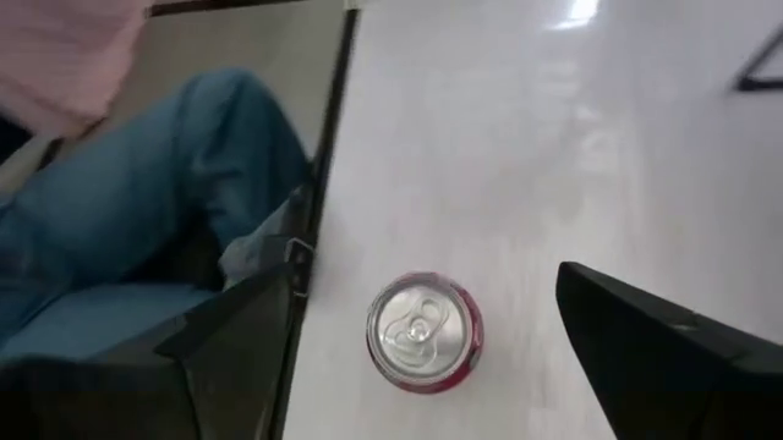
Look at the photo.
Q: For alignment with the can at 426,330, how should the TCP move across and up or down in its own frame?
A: It's 0.9 cm right and 7.6 cm down.
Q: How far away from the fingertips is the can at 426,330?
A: 11.2 cm away.
